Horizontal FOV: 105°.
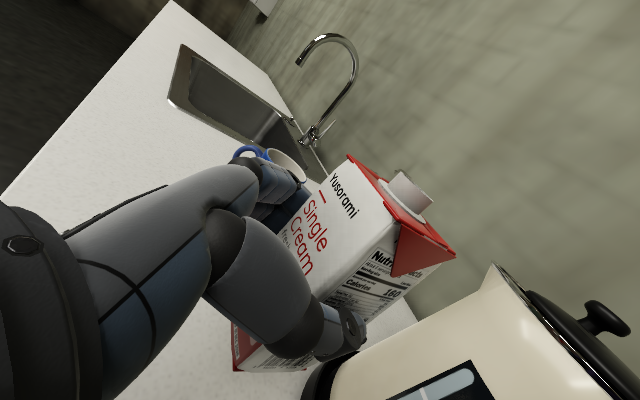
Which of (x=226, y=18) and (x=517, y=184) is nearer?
(x=517, y=184)

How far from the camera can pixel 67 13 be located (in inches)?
94.02

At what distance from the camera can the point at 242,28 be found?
2.856 meters

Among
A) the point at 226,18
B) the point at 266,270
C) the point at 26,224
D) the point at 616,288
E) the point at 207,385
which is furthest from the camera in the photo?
the point at 226,18

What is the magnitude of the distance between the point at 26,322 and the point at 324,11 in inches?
68.94

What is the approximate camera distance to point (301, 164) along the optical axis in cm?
82.6

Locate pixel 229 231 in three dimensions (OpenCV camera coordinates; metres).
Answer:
(-0.025, 0.009, 0.069)

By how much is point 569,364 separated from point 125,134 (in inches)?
19.16

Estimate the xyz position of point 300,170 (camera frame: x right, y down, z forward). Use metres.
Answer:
(-0.033, -0.051, 0.427)

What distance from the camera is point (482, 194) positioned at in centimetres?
52.6

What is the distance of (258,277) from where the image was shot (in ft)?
0.229

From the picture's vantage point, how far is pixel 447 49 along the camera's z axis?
0.716m

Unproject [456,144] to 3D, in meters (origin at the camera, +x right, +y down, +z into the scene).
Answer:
(0.330, -0.134, 0.603)

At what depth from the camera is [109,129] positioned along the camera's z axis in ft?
1.076

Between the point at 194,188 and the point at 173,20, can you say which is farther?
the point at 173,20

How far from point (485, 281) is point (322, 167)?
0.743 metres

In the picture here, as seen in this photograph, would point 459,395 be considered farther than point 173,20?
No

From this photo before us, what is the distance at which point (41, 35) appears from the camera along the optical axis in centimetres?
188.3

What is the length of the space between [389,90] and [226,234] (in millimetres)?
884

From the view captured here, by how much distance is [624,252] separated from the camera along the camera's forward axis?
1.204 feet

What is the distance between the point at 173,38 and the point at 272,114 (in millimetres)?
410

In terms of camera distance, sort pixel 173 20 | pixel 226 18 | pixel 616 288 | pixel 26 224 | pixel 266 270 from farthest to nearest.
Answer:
1. pixel 226 18
2. pixel 173 20
3. pixel 616 288
4. pixel 266 270
5. pixel 26 224

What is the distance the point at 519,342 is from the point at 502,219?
0.410 meters
